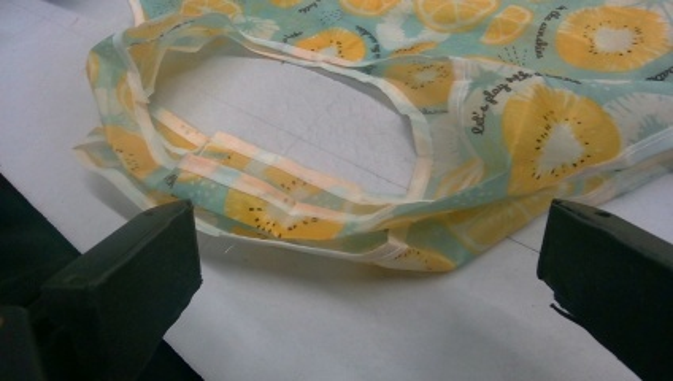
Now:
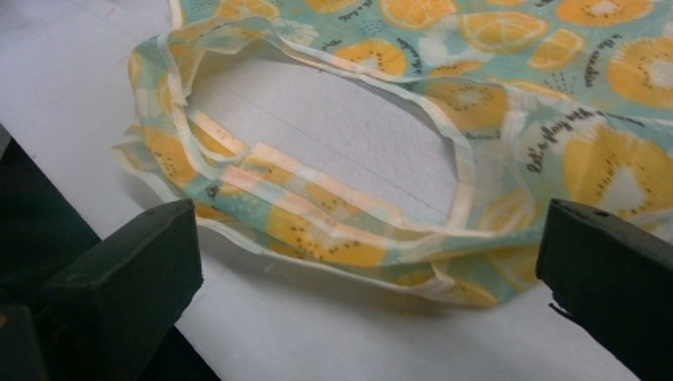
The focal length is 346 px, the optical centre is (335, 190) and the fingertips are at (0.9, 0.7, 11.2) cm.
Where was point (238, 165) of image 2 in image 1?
[197, 154]
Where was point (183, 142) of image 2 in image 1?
[146, 138]
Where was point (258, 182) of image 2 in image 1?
[216, 167]
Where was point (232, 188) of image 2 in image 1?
[190, 175]
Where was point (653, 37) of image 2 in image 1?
[596, 6]
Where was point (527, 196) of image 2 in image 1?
[478, 160]
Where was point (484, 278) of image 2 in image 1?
[441, 243]
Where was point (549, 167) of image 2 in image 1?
[490, 127]
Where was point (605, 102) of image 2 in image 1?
[554, 70]
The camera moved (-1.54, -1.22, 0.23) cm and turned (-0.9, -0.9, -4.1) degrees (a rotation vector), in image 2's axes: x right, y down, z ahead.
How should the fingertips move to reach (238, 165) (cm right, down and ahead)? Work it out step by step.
In image 1: (197, 154)
Lens distortion: small
Without the rotation = (197, 154) rotated by (0.9, 0.9, 4.1) degrees = (206, 139)
Parallax in x = 206 − 238 = -32 px
Pixels from centre = 206 − 335 = -129 px
Depth = (focal length × move right − pixels from centre × move ahead) / parallax = (346 × (-1.54) − (-129) × 0.23) / (-32) = (-532.84 − (-29.67)) / (-32) = -503.17 / (-32) = 15.7 cm
Right of the camera = (x − centre x) × depth / focal length = (238 − 335) × 15.7 / 346 = -4.4 cm
Down from the camera = (y − centre y) × depth / focal length = (165 − 190) × 15.7 / 346 = -1.1 cm
From the fingertips = (right, down, depth) − fingertips = (-4.4, -1.1, 15.7) − (0.9, 0.7, 11.2) = (-5.3, -1.8, 4.5) cm
Between the fingers? no
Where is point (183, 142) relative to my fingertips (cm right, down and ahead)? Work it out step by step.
In image 1: (146, 138)
Lens distortion: small
Without the rotation = (146, 138) rotated by (0.9, 0.9, 4.1) degrees = (157, 120)
Parallax in x = 157 − 183 = -26 px
Pixels from centre = 157 − 335 = -178 px
Depth = (focal length × move right − pixels from centre × move ahead) / parallax = (346 × (-1.54) − (-178) × 0.23) / (-26) = (-532.84 − (-40.94)) / (-26) = -491.9 / (-26) = 18.9 cm
Right of the camera = (x − centre x) × depth / focal length = (183 − 335) × 18.9 / 346 = -8.3 cm
Down from the camera = (y − centre y) × depth / focal length = (142 − 190) × 18.9 / 346 = -2.6 cm
From the fingertips = (right, down, depth) − fingertips = (-8.3, -2.6, 18.9) − (0.9, 0.7, 11.2) = (-9.2, -3.3, 7.7) cm
Between the fingers? no
